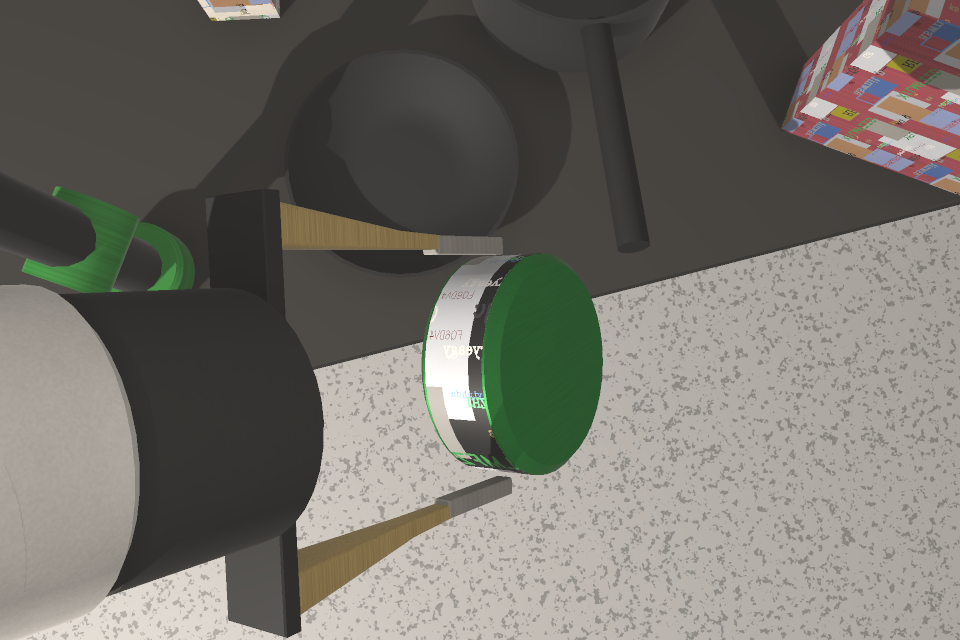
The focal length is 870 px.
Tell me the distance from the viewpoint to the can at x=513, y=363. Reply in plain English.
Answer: That's 30.9 centimeters.
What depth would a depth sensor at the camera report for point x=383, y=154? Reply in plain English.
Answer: I'd say 69.8 centimeters.
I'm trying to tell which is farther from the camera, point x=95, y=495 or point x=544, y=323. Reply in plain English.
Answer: The more distant is point x=544, y=323.
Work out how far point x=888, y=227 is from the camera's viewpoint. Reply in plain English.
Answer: 145.1 centimeters, roughly.
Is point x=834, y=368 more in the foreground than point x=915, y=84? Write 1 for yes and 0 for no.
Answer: 0
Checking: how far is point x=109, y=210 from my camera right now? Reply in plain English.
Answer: 55.2 centimeters from the camera.
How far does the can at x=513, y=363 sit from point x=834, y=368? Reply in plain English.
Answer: Looks like 125.5 centimeters.
